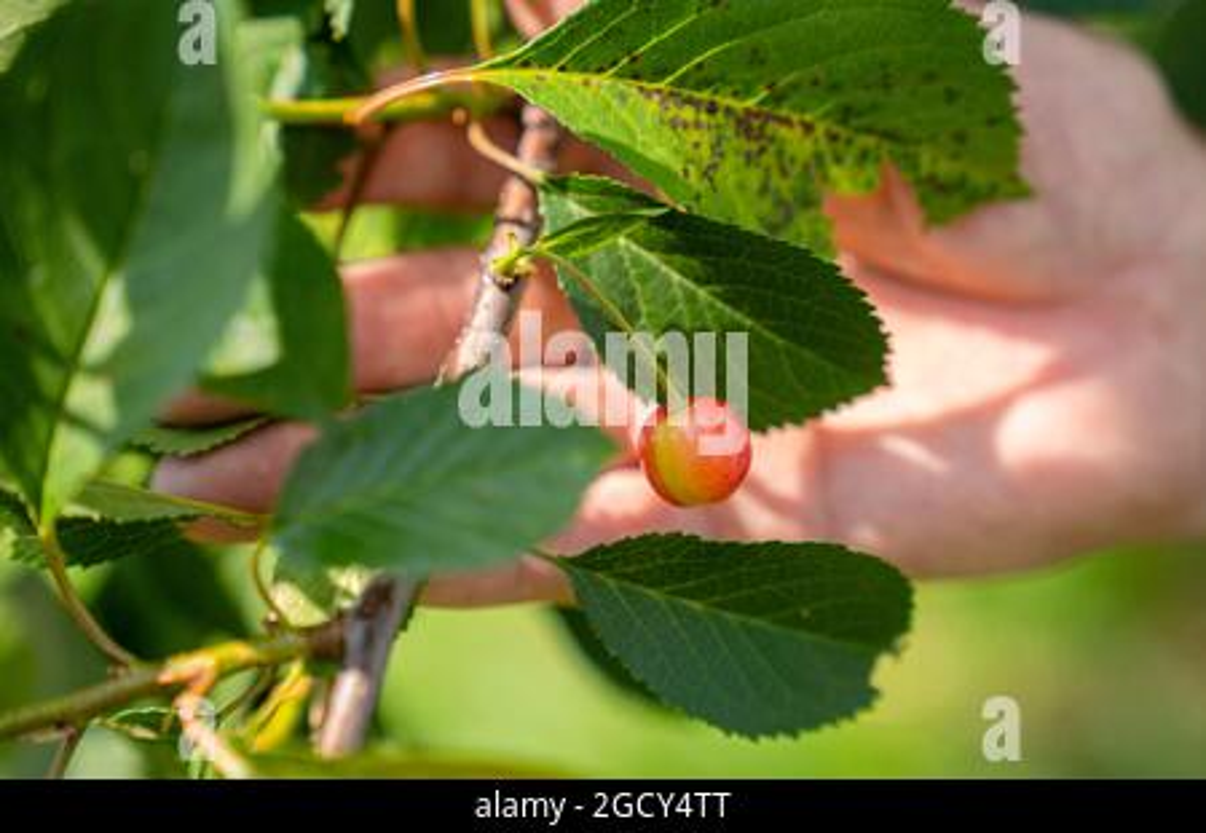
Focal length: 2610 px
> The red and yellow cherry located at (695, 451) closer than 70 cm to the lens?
Yep
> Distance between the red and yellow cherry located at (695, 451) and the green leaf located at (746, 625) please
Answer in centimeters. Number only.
3.1
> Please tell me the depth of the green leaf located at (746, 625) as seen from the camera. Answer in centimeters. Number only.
43.3
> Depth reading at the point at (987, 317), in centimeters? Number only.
62.9
